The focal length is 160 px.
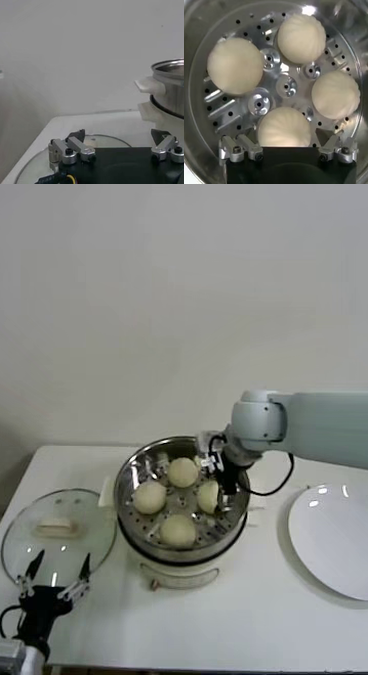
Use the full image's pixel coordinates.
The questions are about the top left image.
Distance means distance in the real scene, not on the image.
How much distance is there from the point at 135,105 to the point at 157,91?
39.7cm

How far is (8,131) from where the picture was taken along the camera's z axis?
78.1 cm

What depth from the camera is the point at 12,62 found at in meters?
0.69

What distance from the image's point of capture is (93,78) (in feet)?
2.19

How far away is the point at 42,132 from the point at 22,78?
254 mm

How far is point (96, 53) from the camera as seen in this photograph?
0.64 meters

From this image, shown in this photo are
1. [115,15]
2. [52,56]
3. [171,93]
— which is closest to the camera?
[171,93]

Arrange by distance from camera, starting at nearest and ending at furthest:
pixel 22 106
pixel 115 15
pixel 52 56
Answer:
pixel 115 15, pixel 52 56, pixel 22 106

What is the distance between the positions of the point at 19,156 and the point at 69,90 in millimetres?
413

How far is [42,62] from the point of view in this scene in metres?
0.68

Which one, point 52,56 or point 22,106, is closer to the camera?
point 52,56

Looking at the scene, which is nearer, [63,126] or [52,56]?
[63,126]

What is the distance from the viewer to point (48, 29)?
639mm

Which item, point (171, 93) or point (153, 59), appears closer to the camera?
point (171, 93)

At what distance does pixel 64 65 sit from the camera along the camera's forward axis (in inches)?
26.30

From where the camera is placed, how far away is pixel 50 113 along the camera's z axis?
0.73 m

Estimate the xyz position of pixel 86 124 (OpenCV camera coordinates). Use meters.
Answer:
(-0.020, 0.119, 0.606)

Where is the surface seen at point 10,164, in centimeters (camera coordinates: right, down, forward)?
(-38.9, 34.8, 83.0)

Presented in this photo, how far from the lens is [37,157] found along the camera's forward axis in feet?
1.50

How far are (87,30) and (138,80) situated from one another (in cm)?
36.6

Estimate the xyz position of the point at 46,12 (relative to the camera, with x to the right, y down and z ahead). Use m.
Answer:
(-0.164, -0.290, 0.623)

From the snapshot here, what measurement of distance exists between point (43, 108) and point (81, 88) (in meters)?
0.19

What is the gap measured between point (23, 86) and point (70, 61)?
0.746 feet
